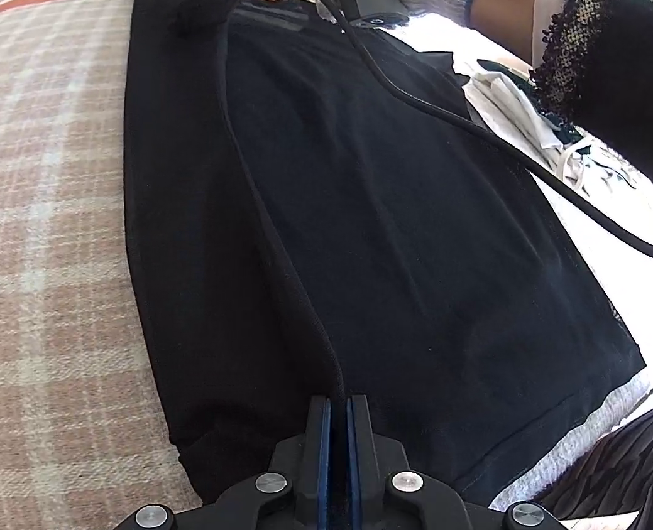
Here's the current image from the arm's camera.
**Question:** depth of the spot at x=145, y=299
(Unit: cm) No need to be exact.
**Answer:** 14 cm

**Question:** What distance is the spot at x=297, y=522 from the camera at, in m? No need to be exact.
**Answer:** 0.06 m

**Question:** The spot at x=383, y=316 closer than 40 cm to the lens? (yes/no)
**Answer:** yes

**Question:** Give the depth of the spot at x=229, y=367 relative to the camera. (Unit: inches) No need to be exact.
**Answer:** 5 in

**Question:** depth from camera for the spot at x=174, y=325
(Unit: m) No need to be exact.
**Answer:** 0.14 m

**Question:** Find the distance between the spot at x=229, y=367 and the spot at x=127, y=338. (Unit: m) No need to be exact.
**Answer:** 0.04 m

